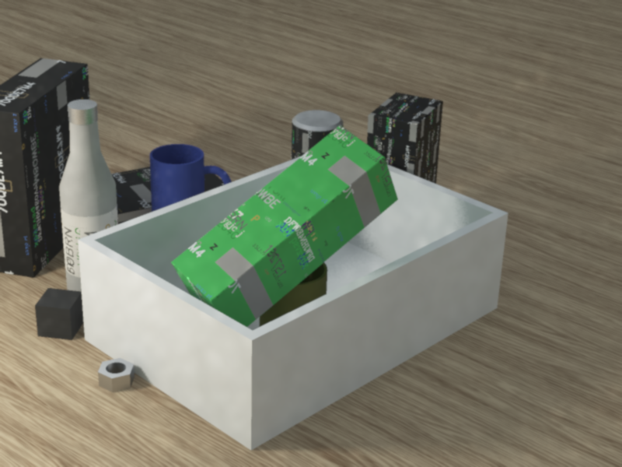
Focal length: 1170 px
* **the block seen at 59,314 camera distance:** 4 feet
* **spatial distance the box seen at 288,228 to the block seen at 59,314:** 1 foot
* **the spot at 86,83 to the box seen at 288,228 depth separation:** 1 foot
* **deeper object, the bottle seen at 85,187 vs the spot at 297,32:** The spot at 297,32
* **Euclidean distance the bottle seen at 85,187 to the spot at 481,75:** 3 feet
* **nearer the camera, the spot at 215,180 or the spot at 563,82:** The spot at 215,180
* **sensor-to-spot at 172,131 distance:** 6 feet
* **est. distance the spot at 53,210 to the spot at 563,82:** 3 feet
